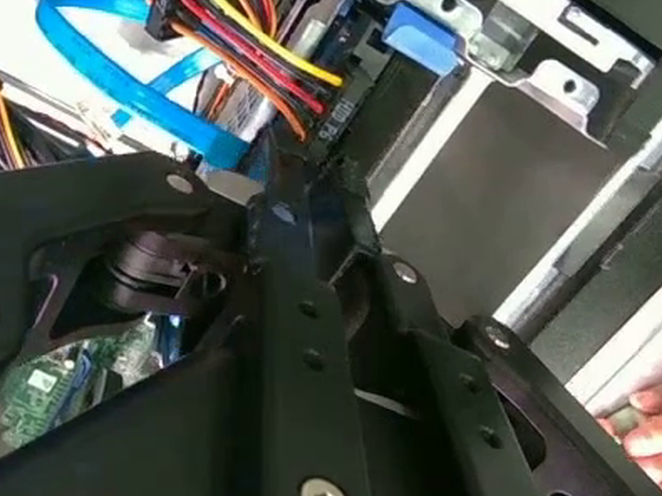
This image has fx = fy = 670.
measured depth of the point at (250,205) = 12.4 cm
nearer item, the point at (57,493) vs the point at (495,62) = The point at (57,493)
the point at (468,289) distance from viewpoint = 23.5 cm
the point at (324,354) range from camera = 8.8 cm
